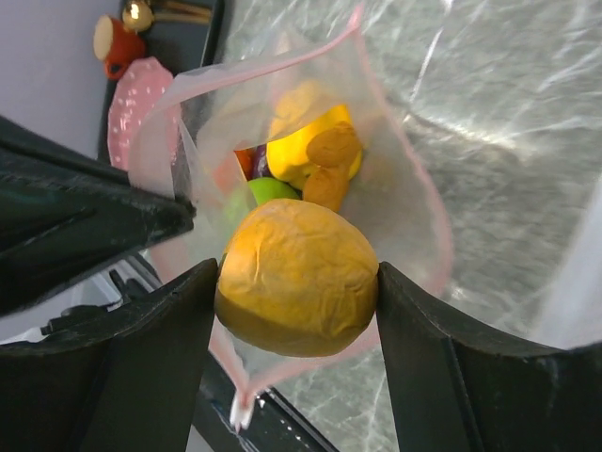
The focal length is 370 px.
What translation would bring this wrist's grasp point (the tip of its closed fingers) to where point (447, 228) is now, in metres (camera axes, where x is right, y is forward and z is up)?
(0.118, 0.149, 0.015)

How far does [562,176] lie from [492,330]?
222mm

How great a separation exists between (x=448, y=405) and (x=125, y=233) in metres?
0.129

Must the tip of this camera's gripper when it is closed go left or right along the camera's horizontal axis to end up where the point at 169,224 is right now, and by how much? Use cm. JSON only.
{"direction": "left", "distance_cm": 5.1}

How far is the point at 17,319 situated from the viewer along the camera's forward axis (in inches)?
26.79

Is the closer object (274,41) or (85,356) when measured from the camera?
(85,356)

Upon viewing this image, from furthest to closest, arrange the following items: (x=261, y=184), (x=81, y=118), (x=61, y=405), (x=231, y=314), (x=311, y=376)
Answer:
(x=81, y=118)
(x=311, y=376)
(x=261, y=184)
(x=231, y=314)
(x=61, y=405)

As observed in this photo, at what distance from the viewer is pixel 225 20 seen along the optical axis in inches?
17.81

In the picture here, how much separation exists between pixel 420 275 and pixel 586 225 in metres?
0.121

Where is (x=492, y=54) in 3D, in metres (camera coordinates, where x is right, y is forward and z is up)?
(0.138, 0.274, 0.127)

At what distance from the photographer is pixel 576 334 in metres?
0.248

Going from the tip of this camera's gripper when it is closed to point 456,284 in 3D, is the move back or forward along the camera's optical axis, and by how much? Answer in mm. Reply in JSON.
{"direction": "forward", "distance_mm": 146}

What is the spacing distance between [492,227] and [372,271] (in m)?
0.187

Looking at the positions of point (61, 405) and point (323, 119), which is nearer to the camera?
point (61, 405)

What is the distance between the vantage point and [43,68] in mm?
553

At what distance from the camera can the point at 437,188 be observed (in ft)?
0.990

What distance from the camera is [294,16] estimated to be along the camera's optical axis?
38.7cm

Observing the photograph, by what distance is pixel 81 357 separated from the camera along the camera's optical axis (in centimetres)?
6.1

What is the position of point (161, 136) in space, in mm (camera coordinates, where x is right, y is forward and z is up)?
(-57, 144, 34)

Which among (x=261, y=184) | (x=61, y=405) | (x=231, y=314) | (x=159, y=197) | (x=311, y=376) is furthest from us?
(x=311, y=376)

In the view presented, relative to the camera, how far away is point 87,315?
1.489 ft

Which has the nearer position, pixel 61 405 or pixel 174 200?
pixel 61 405

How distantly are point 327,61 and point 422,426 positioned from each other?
323 mm

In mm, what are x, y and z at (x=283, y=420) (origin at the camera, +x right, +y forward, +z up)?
(-28, 410, -219)

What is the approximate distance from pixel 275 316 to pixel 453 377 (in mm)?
66

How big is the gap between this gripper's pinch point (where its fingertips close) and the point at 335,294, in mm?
31

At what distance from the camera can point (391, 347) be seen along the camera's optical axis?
0.115 metres
